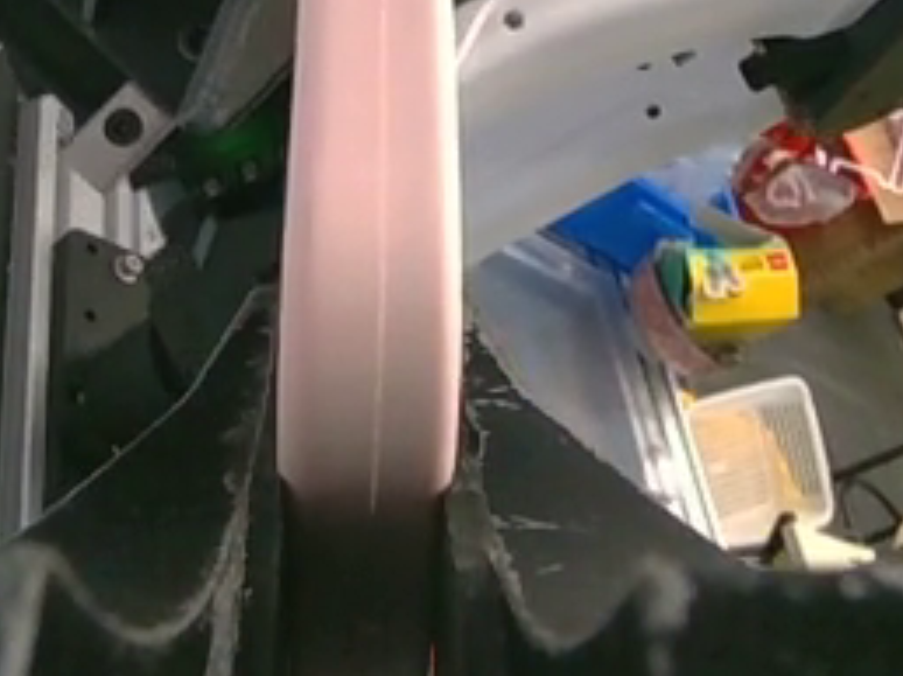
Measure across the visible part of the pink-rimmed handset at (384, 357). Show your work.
Actual size ~ 1.3 cm
Opposite edges: (278, 357), (460, 357)
Size in the image = 460 - 278 = 182 px
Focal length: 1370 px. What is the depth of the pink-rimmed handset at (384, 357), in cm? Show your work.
Distance from the camera = focal length * actual size / size in the image = 1370 * 1.3 / 182 = 9.8 cm
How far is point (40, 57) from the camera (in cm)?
22.1
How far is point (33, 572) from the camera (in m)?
0.035
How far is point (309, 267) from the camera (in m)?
0.098
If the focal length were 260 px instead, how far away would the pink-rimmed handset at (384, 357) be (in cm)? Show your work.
Distance from the camera = focal length * actual size / size in the image = 260 * 1.3 / 182 = 1.9 cm
